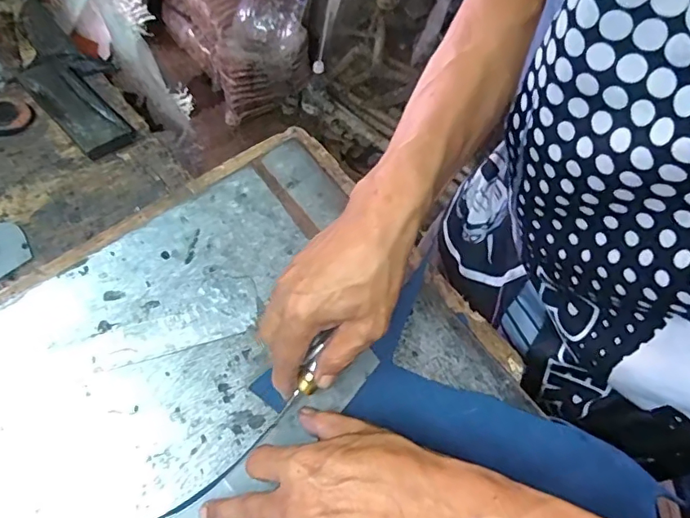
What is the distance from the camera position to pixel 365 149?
1.785 m

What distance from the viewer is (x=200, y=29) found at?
5.997ft

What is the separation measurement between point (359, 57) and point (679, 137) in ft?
5.557

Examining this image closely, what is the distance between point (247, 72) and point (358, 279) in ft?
4.870

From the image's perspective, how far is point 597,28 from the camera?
22.9cm

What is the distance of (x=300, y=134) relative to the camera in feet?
1.673

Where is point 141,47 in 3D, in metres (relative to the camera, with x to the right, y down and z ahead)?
(-0.359, -0.372, 0.896)

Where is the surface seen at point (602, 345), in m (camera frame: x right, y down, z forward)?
(0.177, 0.059, 0.358)

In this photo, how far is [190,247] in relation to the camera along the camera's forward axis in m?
0.443

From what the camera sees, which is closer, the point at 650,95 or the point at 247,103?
the point at 650,95

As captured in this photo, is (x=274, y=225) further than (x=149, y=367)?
Yes

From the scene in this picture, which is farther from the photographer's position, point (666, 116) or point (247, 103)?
point (247, 103)

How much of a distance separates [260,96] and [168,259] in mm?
1366

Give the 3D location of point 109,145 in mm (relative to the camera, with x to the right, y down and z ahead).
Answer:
(-243, -116, 522)

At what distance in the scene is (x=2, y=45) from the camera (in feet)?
2.061

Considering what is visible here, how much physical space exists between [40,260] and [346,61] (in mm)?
1527

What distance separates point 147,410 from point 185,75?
1.785m

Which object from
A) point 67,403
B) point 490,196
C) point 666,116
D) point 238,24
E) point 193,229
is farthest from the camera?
point 238,24

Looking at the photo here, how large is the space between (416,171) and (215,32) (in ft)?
5.279

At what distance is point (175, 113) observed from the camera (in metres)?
0.947

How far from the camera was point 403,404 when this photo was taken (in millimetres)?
387

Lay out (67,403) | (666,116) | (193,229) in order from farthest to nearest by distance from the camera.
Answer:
(193,229)
(67,403)
(666,116)

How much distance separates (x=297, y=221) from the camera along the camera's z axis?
458mm
